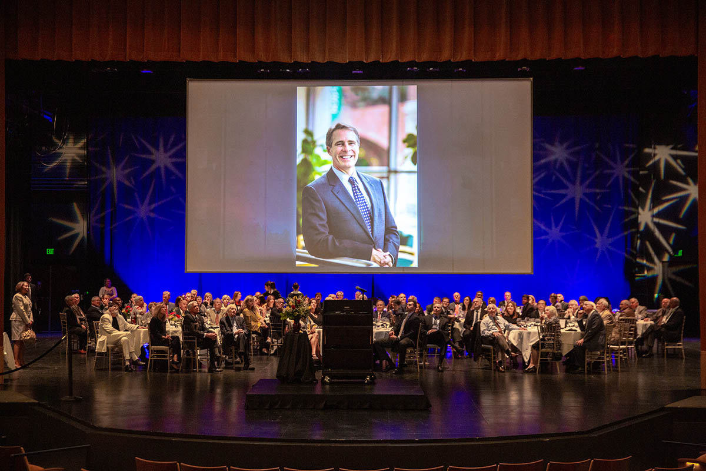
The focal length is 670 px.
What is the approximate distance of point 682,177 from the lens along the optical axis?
53.8 feet

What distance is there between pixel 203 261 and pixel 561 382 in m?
5.90

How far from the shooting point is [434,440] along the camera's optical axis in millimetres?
6391

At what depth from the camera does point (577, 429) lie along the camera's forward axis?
6762 mm

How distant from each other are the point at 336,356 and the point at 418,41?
15.0 feet

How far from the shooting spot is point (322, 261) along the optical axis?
440 inches

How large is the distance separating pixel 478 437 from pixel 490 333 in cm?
467

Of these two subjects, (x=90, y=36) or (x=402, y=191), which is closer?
(x=90, y=36)

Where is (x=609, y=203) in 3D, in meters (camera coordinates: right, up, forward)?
(6.32, 0.79, 16.53)

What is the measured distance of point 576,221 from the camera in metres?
16.7

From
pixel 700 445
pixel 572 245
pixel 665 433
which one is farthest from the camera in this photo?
pixel 572 245

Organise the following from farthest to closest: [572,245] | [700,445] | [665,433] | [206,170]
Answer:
[572,245] > [206,170] > [665,433] > [700,445]

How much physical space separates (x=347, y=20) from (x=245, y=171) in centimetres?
307

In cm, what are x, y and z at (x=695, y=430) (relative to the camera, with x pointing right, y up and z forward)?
(385, -219, 754)

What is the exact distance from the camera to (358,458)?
6309mm

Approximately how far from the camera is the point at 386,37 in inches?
377

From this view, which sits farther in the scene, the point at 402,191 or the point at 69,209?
the point at 69,209

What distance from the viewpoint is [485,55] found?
9.50 m

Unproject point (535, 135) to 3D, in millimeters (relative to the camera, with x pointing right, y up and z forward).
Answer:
(4562, 2498, 16781)

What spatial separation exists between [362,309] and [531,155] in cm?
408

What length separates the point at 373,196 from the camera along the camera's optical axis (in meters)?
11.4

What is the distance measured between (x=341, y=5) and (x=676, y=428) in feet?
22.7

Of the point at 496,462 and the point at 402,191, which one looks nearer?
the point at 496,462
